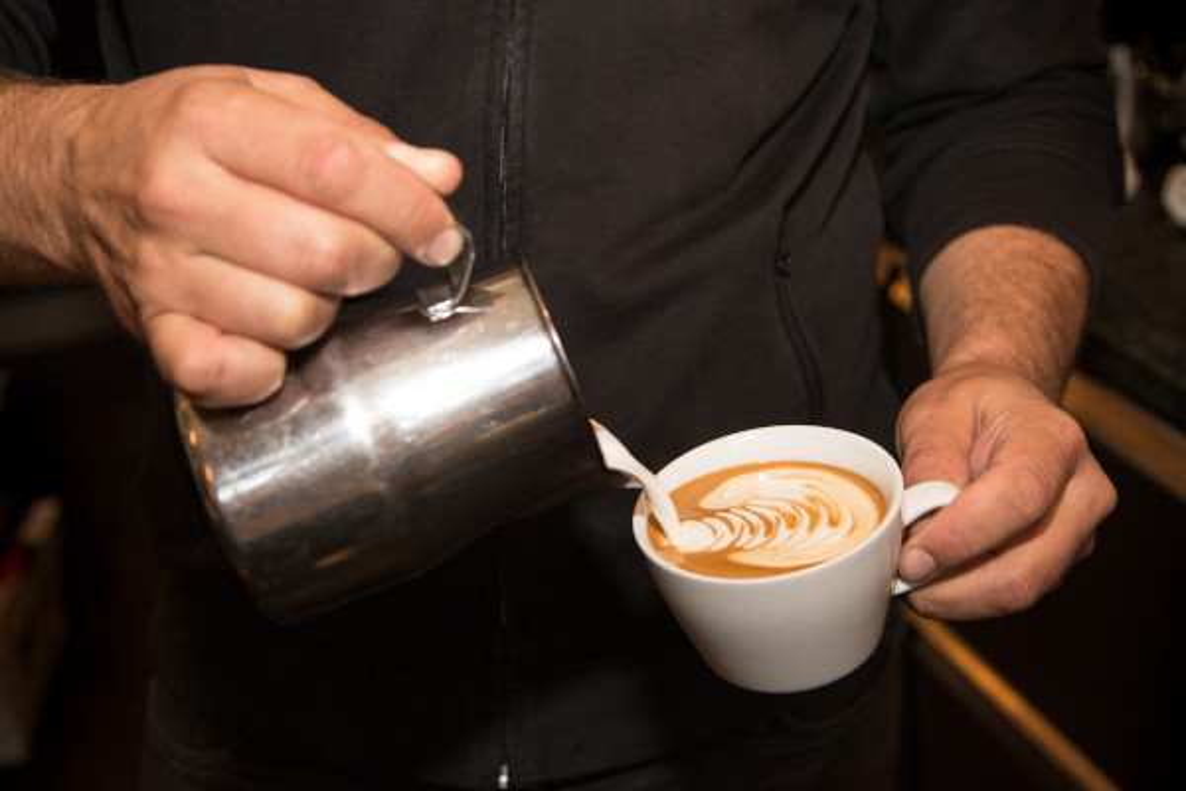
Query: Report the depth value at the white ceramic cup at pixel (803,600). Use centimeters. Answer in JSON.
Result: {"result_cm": 55.0}
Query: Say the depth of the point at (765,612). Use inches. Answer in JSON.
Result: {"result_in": 21.7}
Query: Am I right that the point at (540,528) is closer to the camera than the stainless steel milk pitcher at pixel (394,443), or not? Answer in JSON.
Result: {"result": false}
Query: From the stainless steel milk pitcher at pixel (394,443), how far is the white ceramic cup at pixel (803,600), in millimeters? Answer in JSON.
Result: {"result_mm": 146}
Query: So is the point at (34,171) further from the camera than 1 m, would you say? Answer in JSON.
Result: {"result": false}
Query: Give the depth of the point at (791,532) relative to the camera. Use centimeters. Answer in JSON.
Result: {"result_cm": 60.0}
